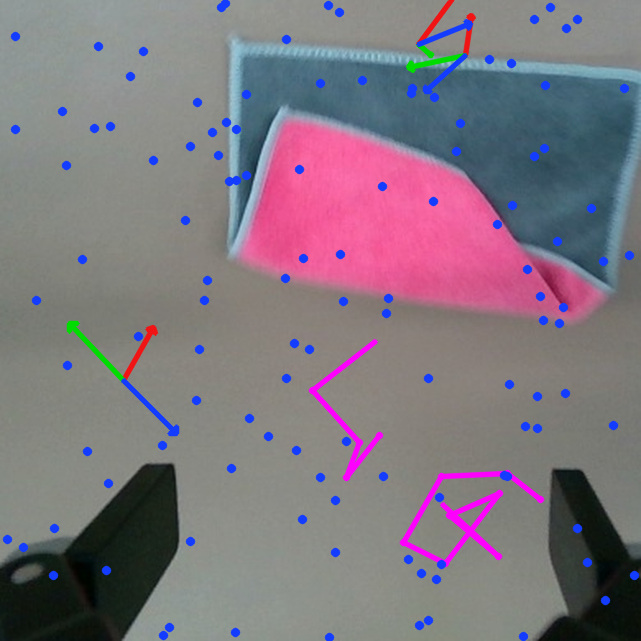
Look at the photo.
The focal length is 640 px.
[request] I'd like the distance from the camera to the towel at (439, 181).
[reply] The depth is 378 mm.
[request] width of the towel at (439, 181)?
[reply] Approximately 149 mm.
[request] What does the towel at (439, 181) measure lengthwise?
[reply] Maybe 241 mm.
